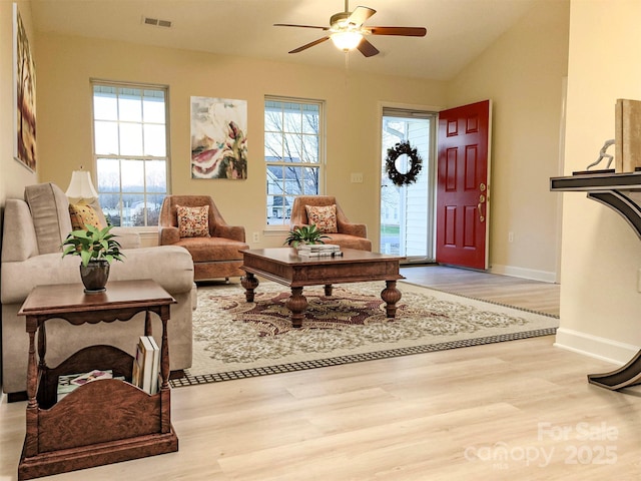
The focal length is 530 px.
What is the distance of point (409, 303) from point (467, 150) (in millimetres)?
3082

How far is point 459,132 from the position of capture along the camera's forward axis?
6.84 metres

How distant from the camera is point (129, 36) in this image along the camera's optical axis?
18.3ft

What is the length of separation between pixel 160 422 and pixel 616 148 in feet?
6.63

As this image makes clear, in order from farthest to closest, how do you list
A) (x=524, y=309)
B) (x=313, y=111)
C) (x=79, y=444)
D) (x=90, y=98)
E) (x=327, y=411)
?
(x=313, y=111) → (x=90, y=98) → (x=524, y=309) → (x=327, y=411) → (x=79, y=444)

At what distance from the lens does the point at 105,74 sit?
18.4 feet

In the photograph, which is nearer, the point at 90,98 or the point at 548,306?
the point at 548,306

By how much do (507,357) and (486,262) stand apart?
3.76 meters

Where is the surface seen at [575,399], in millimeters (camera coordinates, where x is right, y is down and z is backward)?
(1075, 670, -2229)

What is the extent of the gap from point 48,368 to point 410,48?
18.7 ft

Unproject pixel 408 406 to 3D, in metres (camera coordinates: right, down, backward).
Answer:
(0.36, 0.68, -2.15)

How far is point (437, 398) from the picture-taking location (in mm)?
2242

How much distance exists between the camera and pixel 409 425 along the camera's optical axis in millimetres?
1965

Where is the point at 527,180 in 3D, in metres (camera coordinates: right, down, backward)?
(2.37, -0.68, -6.05)

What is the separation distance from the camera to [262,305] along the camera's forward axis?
4242 mm

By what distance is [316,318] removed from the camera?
3785 millimetres

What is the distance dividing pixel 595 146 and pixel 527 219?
337cm

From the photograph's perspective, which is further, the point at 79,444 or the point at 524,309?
the point at 524,309

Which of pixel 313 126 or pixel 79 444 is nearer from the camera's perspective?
pixel 79 444

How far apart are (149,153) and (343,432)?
4846 millimetres

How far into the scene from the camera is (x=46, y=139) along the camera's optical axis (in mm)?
5402

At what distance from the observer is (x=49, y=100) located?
5.38 meters

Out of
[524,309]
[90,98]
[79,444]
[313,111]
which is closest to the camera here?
[79,444]
